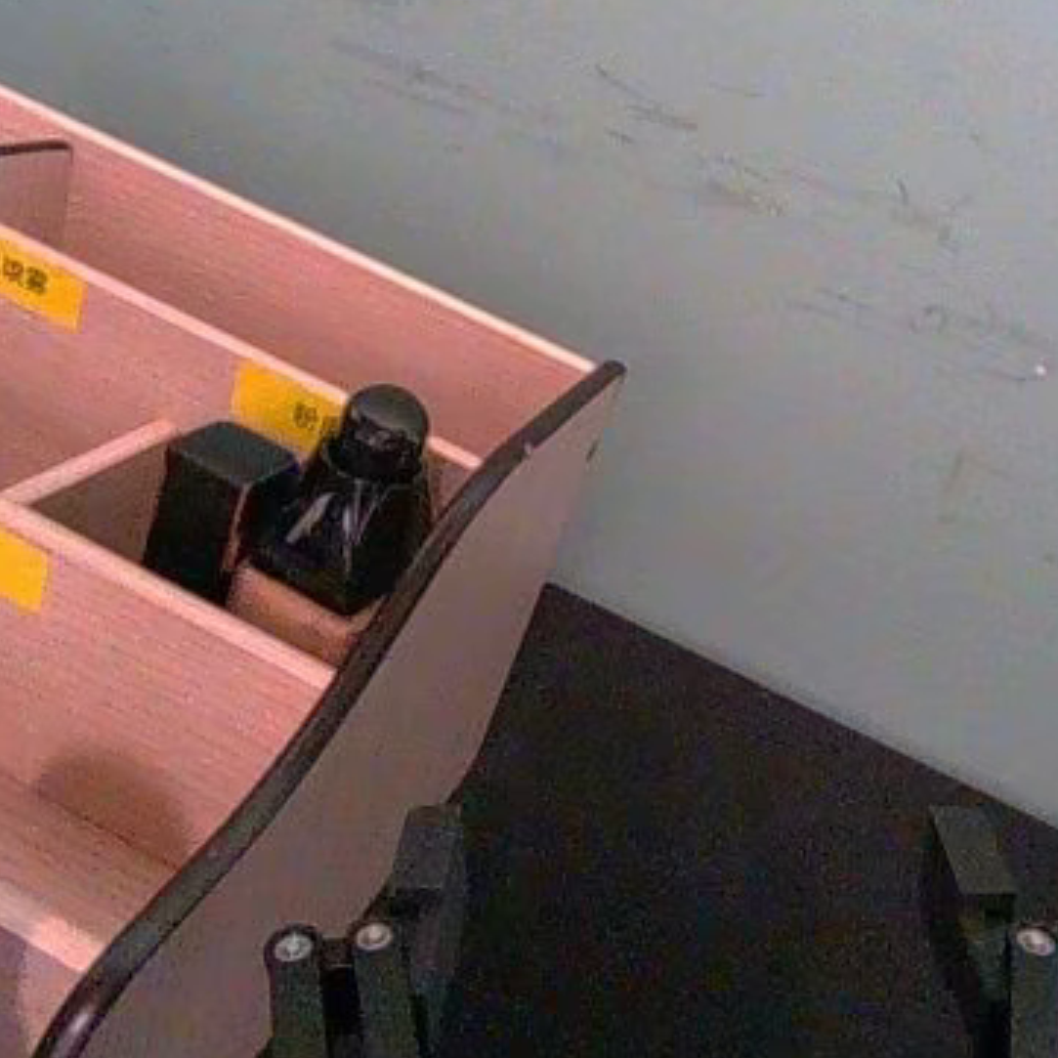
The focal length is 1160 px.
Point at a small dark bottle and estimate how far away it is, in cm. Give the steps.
Location: (353, 526)
Endpoints: (308, 593), (422, 408)
Apparent span = √((422 − 308)² + (593 − 408)²) = 217 px
Actual span ≈ 4.1 cm
Depth = focal length × actual span / apparent span = 1160 × 4.1 / 217 = 21.9 cm
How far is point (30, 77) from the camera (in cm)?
45.3
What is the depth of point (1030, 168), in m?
0.363
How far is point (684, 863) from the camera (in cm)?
34.9
